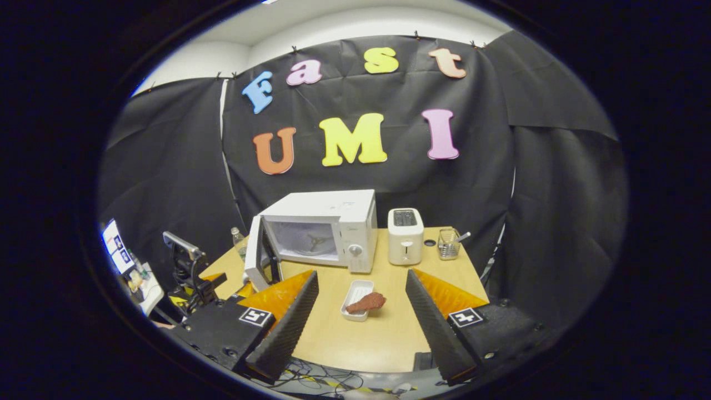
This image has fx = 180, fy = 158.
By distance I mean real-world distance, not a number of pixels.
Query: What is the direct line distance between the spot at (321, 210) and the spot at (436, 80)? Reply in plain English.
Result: ~96.4 cm
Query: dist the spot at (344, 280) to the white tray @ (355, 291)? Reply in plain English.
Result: roughly 7.9 cm
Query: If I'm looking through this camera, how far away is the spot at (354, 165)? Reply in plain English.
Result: It's about 95.1 cm away.
